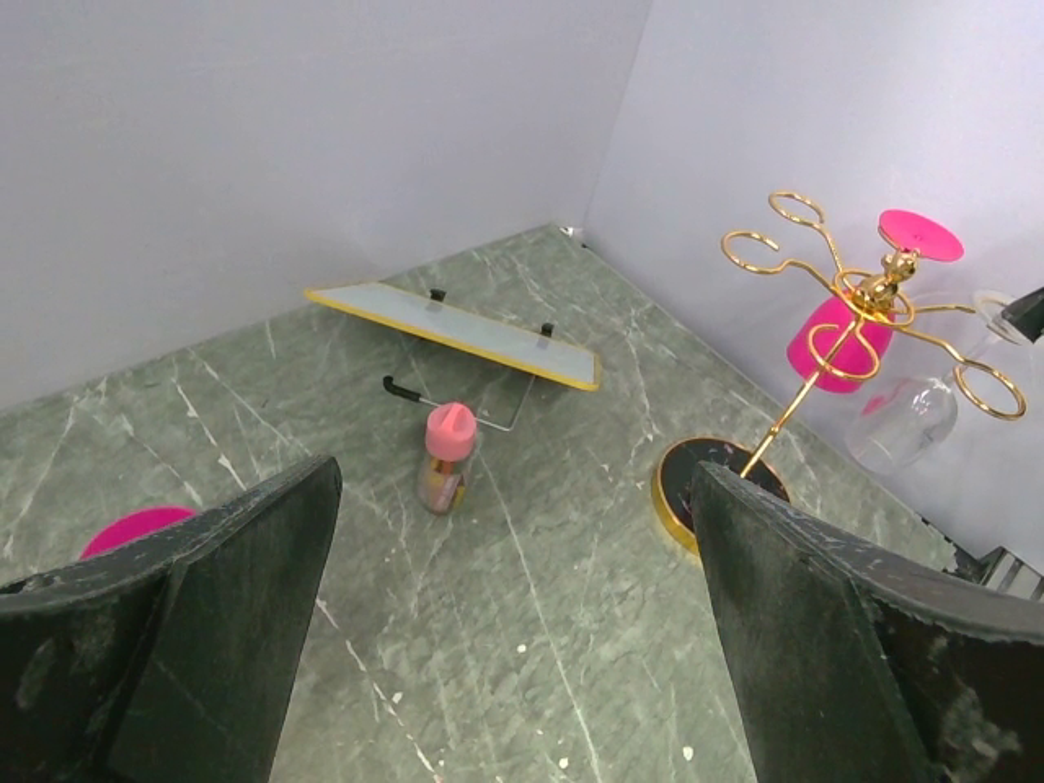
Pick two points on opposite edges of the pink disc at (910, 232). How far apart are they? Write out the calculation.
Real size ≈ 7.5 cm
Endpoints: (879, 221), (962, 250)
Size in the image = √((962 - 879)² + (250 - 221)²) = 88 px
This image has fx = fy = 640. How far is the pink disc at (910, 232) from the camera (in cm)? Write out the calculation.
Depth = focal length · real size / size in the image = 640 · 7.5 / 88 = 54.5 cm
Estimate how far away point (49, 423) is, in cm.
60.9
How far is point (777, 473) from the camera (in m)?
0.743
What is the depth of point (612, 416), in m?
0.756
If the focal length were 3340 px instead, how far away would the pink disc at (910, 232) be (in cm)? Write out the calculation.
Depth = focal length · real size / size in the image = 3340 · 7.5 / 88 = 284.7 cm
